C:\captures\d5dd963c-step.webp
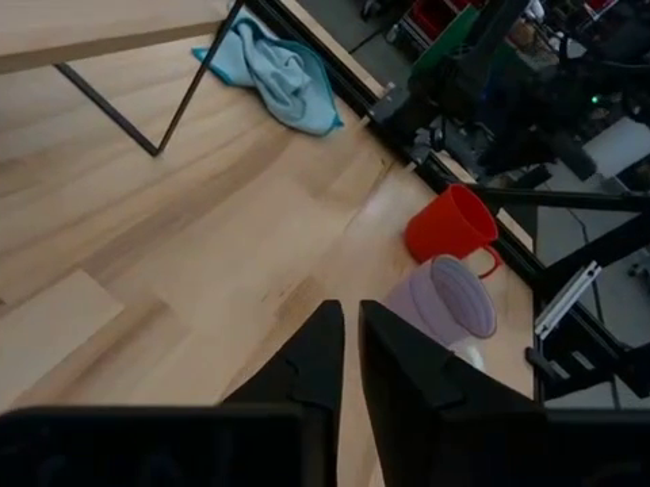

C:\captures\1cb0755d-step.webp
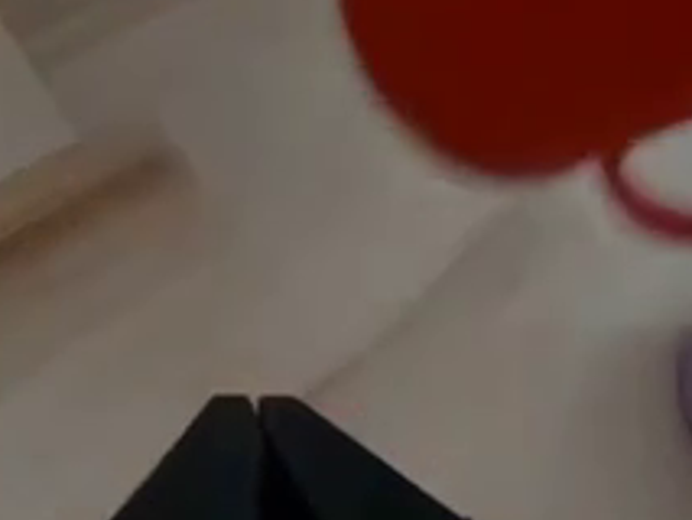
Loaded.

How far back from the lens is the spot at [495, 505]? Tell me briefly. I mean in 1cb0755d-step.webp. The depth is 13.2 inches.
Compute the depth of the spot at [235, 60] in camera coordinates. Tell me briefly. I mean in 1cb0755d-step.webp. It's roughly 13.0 inches from the lens.
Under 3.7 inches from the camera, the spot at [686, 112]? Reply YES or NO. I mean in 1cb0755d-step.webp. NO
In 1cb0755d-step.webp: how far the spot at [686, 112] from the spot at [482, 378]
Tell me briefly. My estimate is 5.8 inches.
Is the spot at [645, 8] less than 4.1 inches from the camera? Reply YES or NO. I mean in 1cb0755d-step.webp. NO
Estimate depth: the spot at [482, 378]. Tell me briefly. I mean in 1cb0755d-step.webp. Looks like 13.7 inches.
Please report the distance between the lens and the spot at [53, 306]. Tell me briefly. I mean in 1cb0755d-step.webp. Its depth is about 10.3 inches.
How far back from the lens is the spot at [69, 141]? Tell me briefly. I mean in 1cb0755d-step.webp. 11.1 inches from the camera.
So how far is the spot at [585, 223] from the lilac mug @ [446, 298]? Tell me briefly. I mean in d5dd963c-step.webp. It comes to 158.2 inches.
